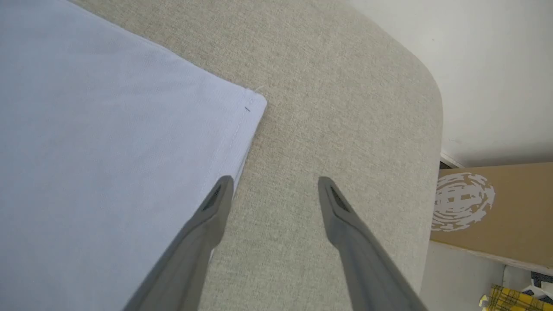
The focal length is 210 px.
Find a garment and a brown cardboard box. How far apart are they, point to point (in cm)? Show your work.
Garment: at (127, 126), depth: about 13.5 cm
Brown cardboard box: at (492, 220), depth: about 52.8 cm
Difference across the image: about 69.0 cm
Depth difference = 52.8 - 13.5 = 39.3 cm
Straight-line distance = sqrt(difference across the image^2 + depth difference^2) = sqrt(69.0^2 + 39.3^2) = 79.4 cm
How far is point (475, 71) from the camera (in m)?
0.40
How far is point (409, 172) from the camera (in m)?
0.24
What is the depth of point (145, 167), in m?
0.14
